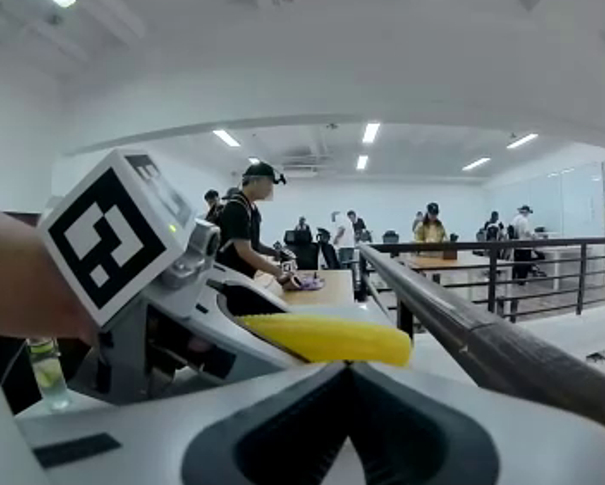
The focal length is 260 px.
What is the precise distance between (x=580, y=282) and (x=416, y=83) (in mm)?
2801

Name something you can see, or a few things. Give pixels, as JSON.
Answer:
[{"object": "corn cob", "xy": [318, 337]}]

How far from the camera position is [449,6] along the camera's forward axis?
171.8cm

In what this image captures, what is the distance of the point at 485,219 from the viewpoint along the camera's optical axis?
4.468m

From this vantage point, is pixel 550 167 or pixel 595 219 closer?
pixel 595 219

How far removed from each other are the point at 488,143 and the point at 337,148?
113.88 inches

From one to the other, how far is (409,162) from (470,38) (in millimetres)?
2705

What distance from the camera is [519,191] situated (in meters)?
4.018

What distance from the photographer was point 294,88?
2.008m

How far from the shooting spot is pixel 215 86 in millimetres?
2116

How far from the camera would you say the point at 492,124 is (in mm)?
1800

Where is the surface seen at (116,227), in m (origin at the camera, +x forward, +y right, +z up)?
(0.131, -0.102, 0.007)

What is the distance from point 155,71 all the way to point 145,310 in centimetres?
305.2

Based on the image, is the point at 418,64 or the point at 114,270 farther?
the point at 418,64

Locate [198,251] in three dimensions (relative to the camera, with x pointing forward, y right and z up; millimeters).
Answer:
(187, -75, -7)

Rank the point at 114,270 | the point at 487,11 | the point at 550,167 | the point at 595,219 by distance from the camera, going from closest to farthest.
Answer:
the point at 114,270
the point at 487,11
the point at 595,219
the point at 550,167

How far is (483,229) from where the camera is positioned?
4.462m

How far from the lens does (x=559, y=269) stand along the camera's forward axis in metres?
3.024
